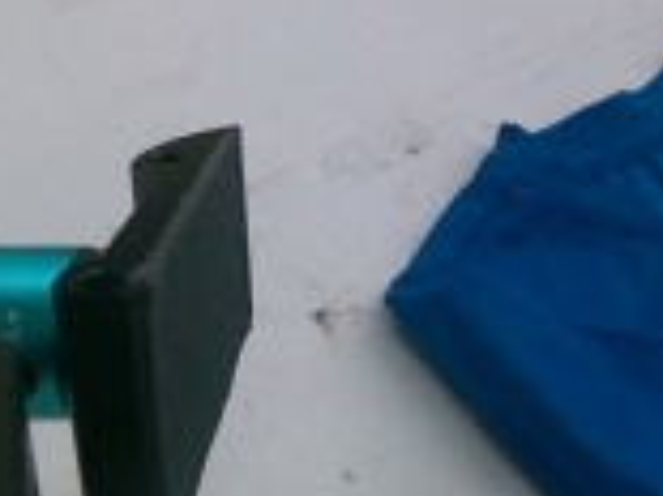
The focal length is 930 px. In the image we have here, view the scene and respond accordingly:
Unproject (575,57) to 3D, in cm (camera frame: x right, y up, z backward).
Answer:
(9.3, 7.2, -34.3)

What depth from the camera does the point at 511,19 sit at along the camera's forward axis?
354 millimetres

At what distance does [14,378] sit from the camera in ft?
0.236

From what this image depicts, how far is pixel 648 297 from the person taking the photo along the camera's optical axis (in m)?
0.255

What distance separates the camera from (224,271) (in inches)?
3.94

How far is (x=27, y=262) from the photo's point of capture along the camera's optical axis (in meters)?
0.087

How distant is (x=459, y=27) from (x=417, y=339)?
0.532ft

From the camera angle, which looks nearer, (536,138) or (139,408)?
(139,408)

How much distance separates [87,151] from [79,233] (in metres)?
0.032

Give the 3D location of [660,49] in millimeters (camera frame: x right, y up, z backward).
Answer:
(132, 79, -358)

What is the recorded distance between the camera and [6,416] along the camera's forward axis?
6.7 centimetres

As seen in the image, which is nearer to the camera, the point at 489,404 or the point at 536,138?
the point at 489,404

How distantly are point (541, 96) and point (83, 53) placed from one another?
154 mm

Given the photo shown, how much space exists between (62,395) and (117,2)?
261 mm

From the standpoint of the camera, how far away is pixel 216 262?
0.317 ft

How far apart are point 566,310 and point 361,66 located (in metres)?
0.118

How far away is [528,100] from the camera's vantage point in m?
0.316

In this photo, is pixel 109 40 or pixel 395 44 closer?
pixel 109 40

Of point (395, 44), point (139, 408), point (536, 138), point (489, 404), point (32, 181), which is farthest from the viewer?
point (395, 44)

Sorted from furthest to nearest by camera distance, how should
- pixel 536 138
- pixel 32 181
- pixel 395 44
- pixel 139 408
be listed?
pixel 395 44 → pixel 536 138 → pixel 32 181 → pixel 139 408

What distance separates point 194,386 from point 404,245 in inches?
6.75

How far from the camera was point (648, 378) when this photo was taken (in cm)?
23.1

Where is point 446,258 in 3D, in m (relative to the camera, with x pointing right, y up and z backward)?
(0.032, -0.003, -0.251)
